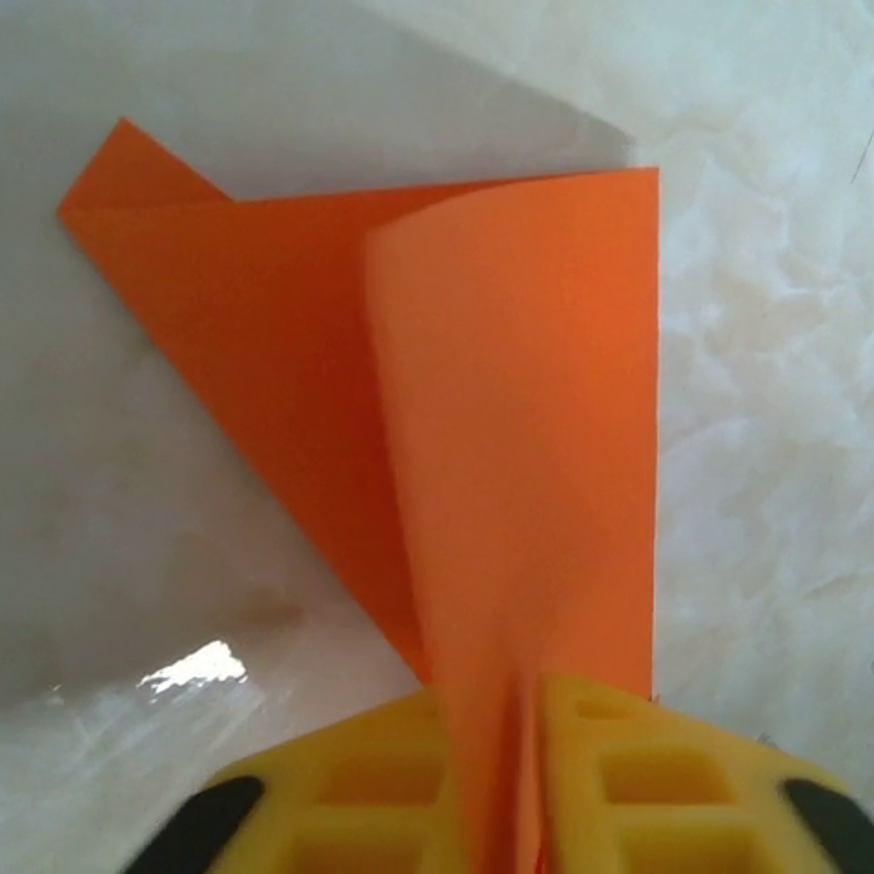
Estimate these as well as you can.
Prompt: What is the vertical displacement of the paper at pixel (426,359) from the gripper axis in the gripper frame? Report lengths in centimeters. A rough figure will do. Positive means up.
Response: +4

Prompt: What forward distance along the gripper's pointing direction separates the fingertips from the paper at pixel (426,359)? Report lengths in centimeters. A rough figure will do.
Response: 2

